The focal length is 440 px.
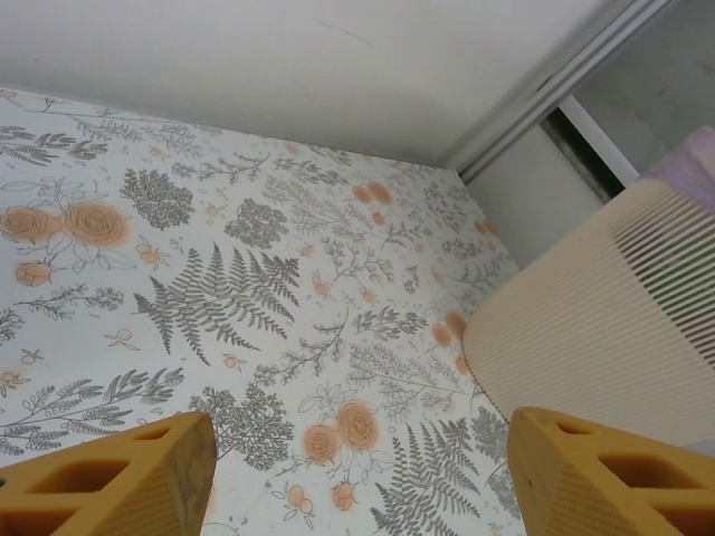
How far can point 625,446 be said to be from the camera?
0.072 m

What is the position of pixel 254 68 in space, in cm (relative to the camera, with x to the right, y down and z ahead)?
(-11.1, -22.6, 49.4)

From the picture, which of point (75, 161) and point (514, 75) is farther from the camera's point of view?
point (514, 75)

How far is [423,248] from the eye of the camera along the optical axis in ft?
1.908

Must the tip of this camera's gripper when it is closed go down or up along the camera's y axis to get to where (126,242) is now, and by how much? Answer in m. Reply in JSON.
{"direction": "up", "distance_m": 0.054}

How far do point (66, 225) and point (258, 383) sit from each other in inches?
6.89

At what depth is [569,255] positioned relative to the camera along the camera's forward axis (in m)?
0.417

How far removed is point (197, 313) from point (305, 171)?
0.807 feet

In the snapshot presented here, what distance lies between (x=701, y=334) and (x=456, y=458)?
9.13 inches

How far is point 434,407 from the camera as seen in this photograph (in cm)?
42.5

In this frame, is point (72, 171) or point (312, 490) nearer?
point (312, 490)

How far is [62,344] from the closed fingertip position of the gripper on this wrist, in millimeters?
244

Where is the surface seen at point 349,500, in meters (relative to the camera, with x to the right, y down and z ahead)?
(-0.003, 0.169, 0.317)

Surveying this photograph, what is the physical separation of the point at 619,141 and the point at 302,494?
0.731 metres

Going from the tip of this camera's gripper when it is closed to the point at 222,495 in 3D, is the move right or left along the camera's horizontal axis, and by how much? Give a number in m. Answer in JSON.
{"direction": "left", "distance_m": 0.082}

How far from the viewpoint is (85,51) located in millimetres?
396

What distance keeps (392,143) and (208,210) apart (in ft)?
1.435

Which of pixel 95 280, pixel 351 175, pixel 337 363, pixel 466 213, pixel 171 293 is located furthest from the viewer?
pixel 466 213

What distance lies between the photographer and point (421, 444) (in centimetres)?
38.9

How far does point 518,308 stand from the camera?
1.504 feet

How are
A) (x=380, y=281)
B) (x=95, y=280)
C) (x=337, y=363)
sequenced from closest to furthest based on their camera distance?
(x=95, y=280), (x=337, y=363), (x=380, y=281)

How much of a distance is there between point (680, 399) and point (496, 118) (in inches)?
22.19

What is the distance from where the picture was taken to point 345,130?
66.1cm

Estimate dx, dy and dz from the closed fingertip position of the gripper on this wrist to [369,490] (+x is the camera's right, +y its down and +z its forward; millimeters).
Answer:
(11, 134, 237)

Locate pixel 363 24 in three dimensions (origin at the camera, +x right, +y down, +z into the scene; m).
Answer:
(0.013, -0.284, 0.508)

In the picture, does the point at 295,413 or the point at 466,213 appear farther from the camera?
the point at 466,213

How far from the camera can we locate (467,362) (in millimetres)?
497
